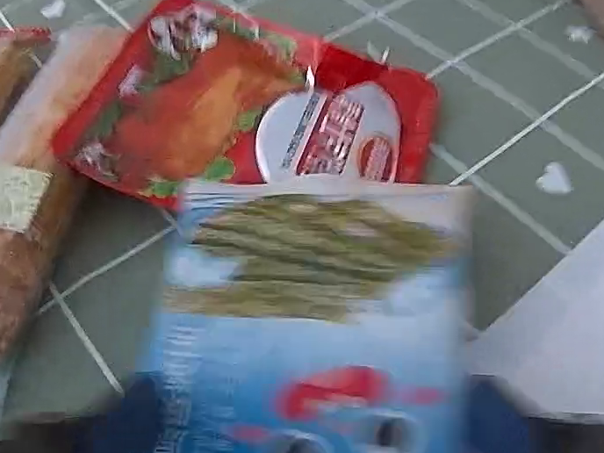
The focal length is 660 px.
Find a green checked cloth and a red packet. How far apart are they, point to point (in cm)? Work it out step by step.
Green checked cloth: at (555, 124), depth ~ 25.7 cm
Red packet: at (213, 92), depth ~ 23.4 cm
Offset across the image ~ 13.7 cm
Depth offset = 25.7 - 23.4 = 2.3 cm
Straight-line distance = sqrt(offset across the image**2 + depth offset**2) = sqrt(13.7**2 + 2.3**2) = 13.9 cm
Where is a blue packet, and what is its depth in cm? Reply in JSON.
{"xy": [305, 338], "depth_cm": 15.1}
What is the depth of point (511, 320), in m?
0.201
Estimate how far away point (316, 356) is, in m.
0.148
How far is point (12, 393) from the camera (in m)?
0.188
